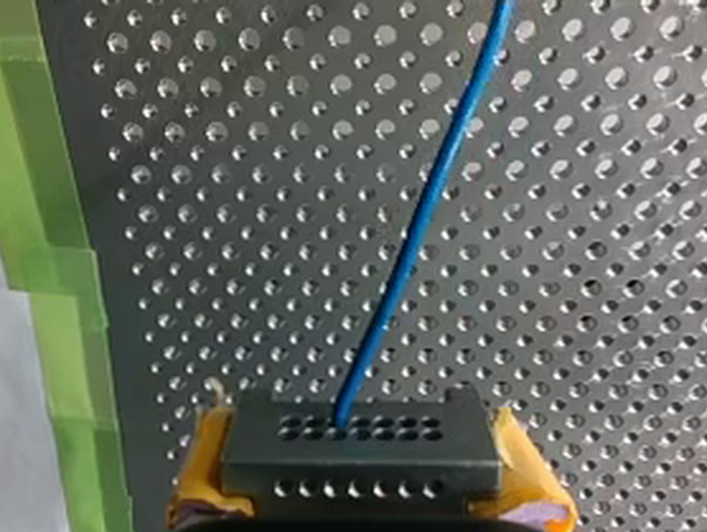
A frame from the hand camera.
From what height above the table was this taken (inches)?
13.9 inches
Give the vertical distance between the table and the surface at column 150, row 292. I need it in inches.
0.0 inches
